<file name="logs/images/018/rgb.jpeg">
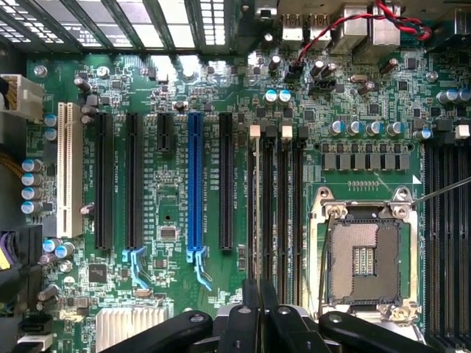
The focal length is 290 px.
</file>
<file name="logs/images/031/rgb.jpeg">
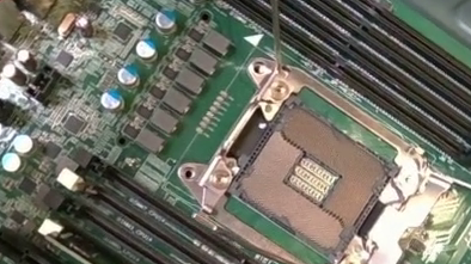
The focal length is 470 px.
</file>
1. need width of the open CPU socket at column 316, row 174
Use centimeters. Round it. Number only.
9
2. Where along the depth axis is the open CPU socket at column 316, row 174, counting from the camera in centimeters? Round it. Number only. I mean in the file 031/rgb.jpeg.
21
